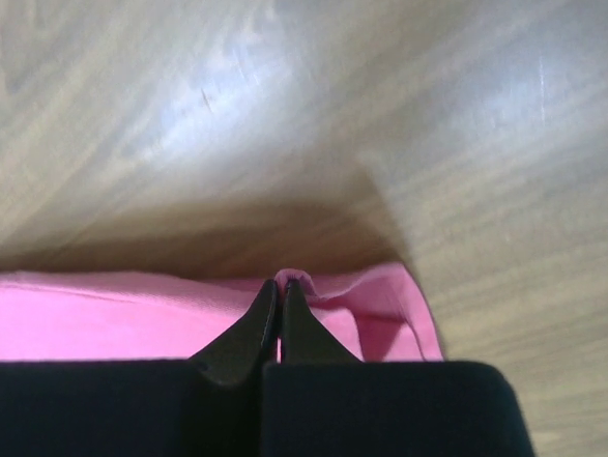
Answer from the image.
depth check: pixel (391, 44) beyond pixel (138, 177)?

No

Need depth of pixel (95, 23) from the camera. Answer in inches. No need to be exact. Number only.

7

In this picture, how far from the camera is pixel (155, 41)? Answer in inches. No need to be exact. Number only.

7

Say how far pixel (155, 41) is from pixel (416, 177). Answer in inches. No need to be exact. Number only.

5

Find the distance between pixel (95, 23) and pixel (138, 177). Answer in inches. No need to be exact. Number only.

3

